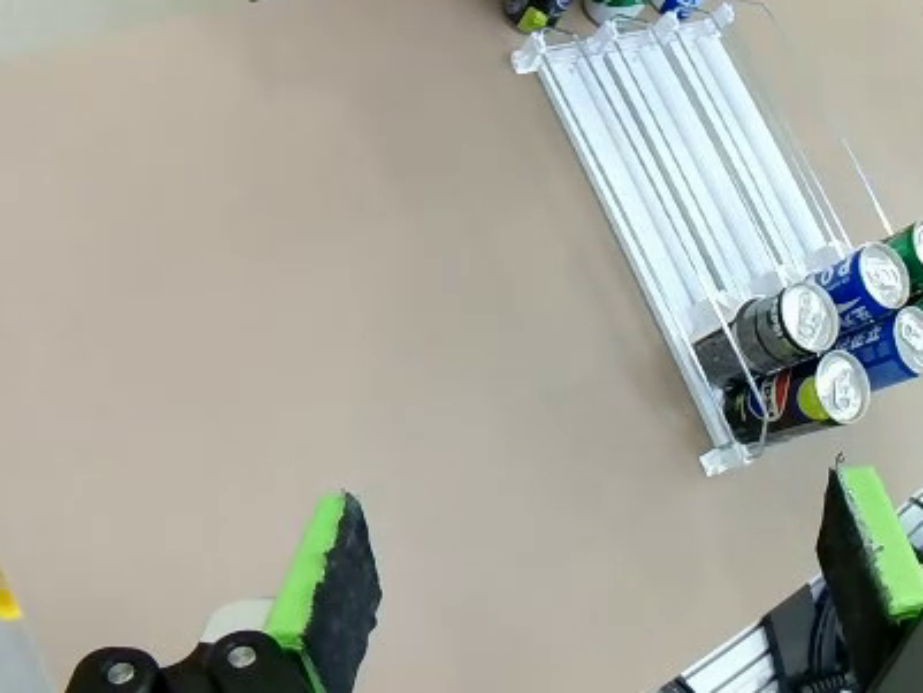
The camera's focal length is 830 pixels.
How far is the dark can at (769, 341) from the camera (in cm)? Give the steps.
Actual size ≈ 5.2 cm
Edges: (753, 299), (778, 366)
Size in the image = √((778 − 753)² + (366 − 299)²) = 72 px
Depth = focal length × actual size / size in the image = 830 × 5.2 / 72 = 59.9 cm
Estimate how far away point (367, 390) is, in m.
0.54
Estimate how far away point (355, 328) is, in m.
0.55
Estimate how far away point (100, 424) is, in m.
0.47
